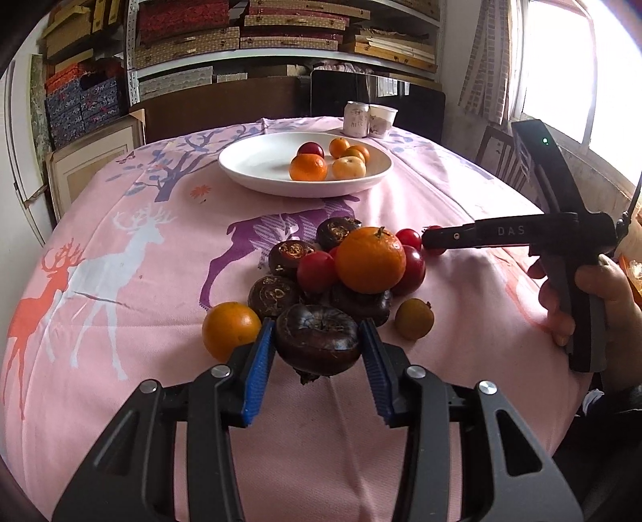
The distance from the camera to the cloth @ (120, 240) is 9 inches.
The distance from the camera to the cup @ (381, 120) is 21 inches.
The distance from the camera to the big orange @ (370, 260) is 6 inches.
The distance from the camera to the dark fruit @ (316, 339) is 4 inches.
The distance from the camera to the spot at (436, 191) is 14 inches.
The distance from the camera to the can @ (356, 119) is 21 inches.
